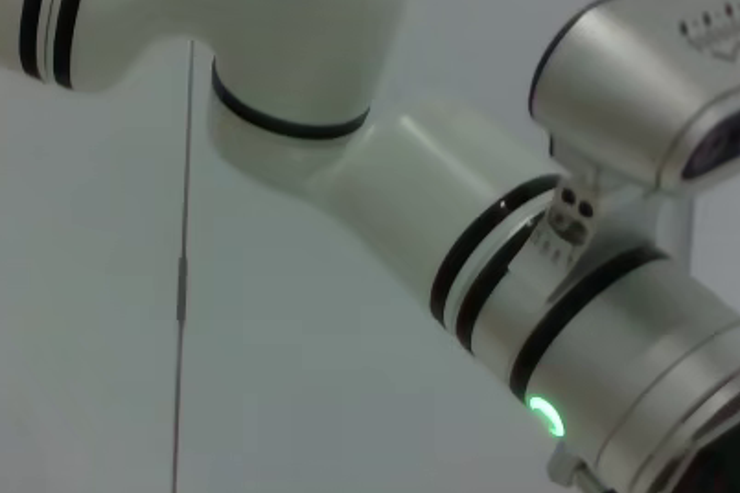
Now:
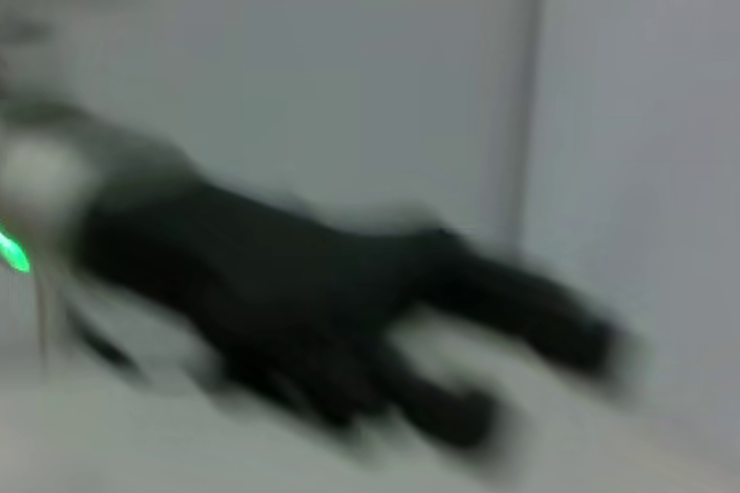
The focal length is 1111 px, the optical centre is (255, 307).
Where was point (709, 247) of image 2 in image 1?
out of view
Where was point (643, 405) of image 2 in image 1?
out of view
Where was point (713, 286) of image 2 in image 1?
out of view
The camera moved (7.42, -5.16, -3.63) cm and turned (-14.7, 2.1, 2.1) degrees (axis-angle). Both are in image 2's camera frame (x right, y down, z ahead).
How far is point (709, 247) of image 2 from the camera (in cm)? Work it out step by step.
In image 1: out of view, so can't triangulate
Estimated depth ~ 66.8 cm
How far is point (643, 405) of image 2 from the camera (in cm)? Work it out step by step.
In image 1: out of view, so can't triangulate
Estimated depth ~ 73.6 cm
